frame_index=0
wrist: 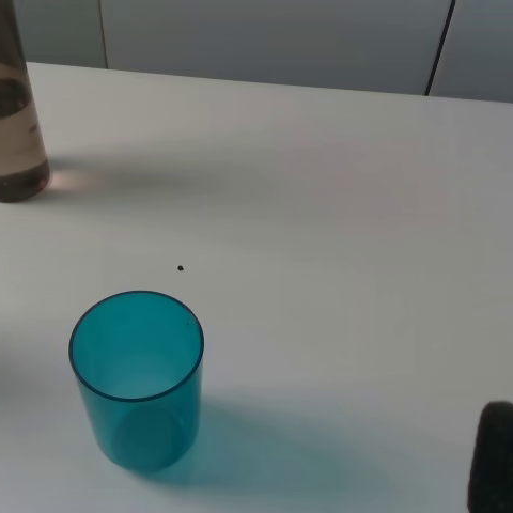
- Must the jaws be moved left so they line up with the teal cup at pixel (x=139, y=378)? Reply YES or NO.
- YES
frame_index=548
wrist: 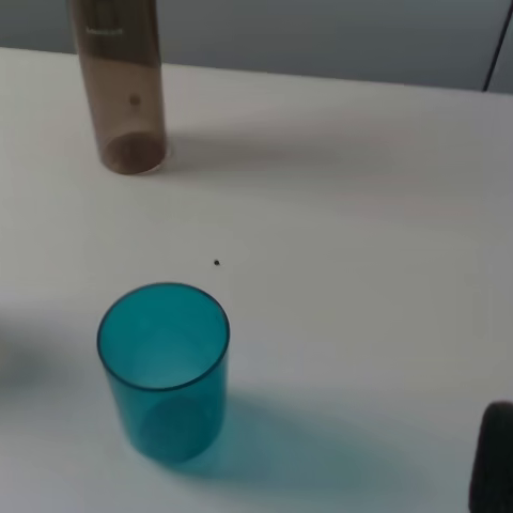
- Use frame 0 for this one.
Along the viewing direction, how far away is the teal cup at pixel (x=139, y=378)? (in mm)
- 412 mm
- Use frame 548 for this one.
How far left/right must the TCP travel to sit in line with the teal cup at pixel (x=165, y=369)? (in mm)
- 18 mm left
